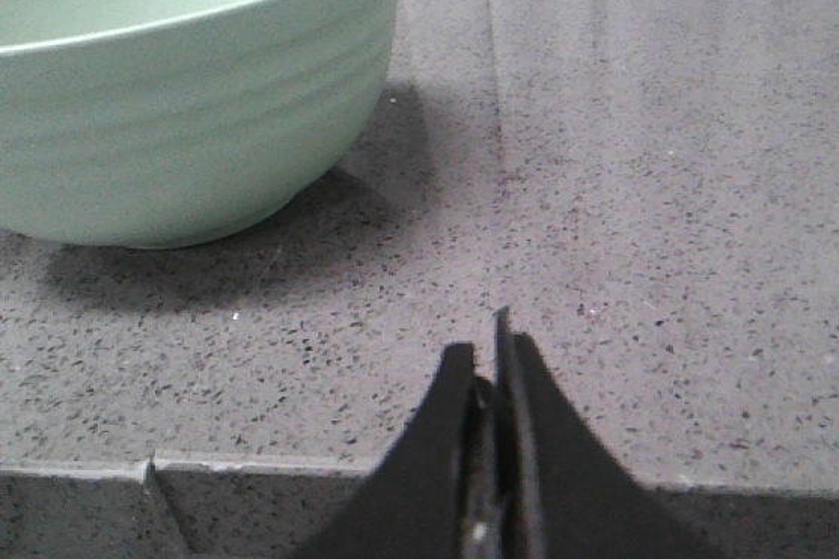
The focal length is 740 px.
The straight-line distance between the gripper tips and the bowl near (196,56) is 13 cm.
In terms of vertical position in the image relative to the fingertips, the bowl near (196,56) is further up.
